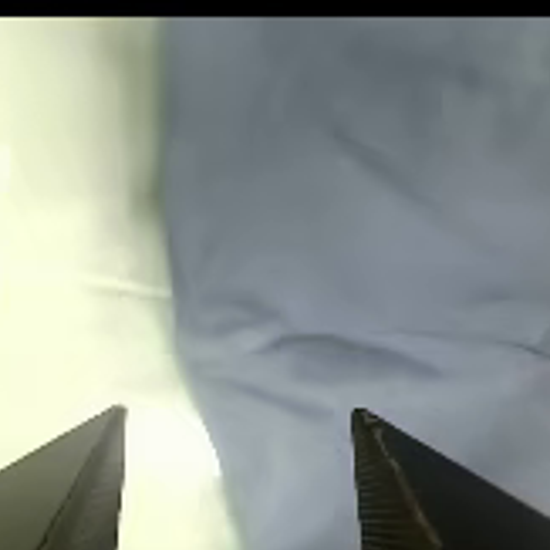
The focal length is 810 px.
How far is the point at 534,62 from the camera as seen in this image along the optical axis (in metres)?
0.245

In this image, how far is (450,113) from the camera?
23.8cm

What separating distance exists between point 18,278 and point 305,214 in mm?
79

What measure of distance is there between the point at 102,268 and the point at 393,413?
0.123 m

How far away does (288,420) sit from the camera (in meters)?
0.256

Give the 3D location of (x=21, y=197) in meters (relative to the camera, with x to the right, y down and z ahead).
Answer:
(-0.058, -0.018, 0.186)

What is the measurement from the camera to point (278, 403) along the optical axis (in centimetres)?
25.1

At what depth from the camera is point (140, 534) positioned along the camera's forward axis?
24.7cm

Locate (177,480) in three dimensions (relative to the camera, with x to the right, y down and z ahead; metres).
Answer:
(-0.030, 0.063, 0.245)

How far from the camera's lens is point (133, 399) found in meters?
0.224

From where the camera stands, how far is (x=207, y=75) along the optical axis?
0.196 meters

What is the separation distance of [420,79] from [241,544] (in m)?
0.160

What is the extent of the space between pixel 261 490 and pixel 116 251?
105 millimetres

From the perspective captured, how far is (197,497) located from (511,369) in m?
0.126

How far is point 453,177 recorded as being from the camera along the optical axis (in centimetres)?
24.9

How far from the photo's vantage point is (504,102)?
0.246m

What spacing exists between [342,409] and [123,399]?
7.8cm

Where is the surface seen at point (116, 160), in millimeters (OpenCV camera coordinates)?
(-38, -27, 193)
